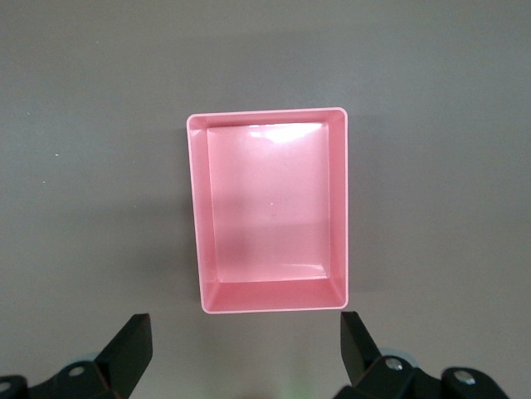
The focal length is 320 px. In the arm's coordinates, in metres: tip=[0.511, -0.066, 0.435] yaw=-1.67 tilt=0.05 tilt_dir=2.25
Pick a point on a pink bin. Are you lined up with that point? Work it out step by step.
Pink bin: pixel (268, 169)
Spot straight below the gripper: (267, 197)
Error right in the picture ≈ 0.002 m
Error up in the picture ≈ 0.051 m
Picture right, in the arm's axes = (cos(yaw), sin(yaw)) = (cos(-1.67), sin(-1.67)) = (-0.099, -0.995)
Picture up, in the arm's axes = (-sin(yaw), cos(yaw)) = (0.995, -0.099)
Move = error right × picture right + error up × picture up = 0.002 × (-0.099, -0.995) + 0.051 × (0.995, -0.099) = (0.051, -0.007) m
Goal = tip + move = (0.511, -0.066) + (0.051, -0.007) = (0.562, -0.073) m
Distance to move = √(0.051² + (-0.007)²) = 0.051 m
Lined up (within 0.02 m)? 0.051 ≥ 0.02, so no
